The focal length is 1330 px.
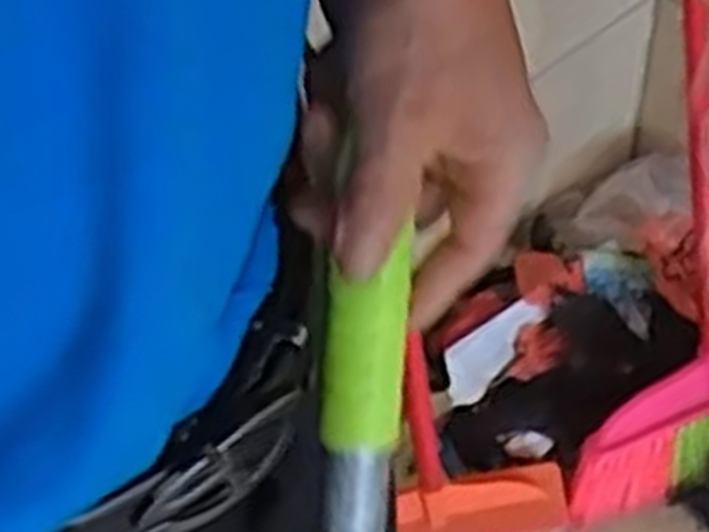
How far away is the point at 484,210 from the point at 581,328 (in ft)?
3.042

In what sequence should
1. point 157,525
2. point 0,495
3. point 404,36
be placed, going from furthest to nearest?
point 157,525 → point 404,36 → point 0,495

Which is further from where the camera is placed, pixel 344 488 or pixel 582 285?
pixel 582 285

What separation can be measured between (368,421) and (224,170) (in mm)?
120

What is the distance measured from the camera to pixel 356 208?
41.7cm

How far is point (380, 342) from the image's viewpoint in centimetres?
45.0

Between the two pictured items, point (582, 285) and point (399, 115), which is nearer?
point (399, 115)

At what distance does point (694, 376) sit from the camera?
1248mm

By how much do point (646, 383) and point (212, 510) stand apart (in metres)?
0.880

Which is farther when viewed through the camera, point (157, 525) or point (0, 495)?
point (157, 525)

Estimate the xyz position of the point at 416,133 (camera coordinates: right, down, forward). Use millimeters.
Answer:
(19, -40, 400)

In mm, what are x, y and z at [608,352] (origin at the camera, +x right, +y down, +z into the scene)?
(255, 87, 1323)

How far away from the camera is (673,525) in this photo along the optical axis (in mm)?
1273

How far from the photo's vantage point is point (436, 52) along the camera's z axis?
1.293ft

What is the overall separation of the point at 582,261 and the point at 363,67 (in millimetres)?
984

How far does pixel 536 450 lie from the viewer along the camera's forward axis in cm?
126.8

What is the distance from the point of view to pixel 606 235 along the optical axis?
1.372 meters

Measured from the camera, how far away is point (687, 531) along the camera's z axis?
1.263 metres

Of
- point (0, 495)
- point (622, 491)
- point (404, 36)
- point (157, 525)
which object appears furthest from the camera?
point (622, 491)

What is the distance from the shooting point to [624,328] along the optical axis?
133.3cm

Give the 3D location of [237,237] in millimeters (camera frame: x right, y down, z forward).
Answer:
(-33, -8, 382)

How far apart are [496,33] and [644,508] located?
950 millimetres

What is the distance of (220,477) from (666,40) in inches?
38.29
